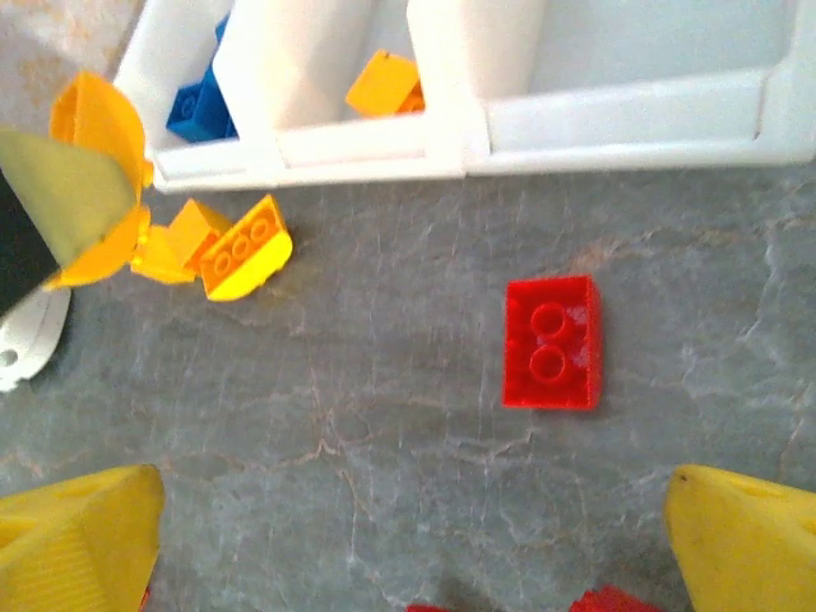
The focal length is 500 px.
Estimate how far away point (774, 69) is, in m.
0.144
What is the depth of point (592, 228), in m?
0.207
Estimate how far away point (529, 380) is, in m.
0.182
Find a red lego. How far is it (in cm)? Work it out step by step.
Pixel: (551, 342)
Opposite edges: (552, 277), (552, 408)
Apparent span = 408 - 277 = 131 px
Real span ≈ 4.8 cm
Distance = focal length · real span / apparent span = 500 · 4.8 / 131 = 18.3 cm
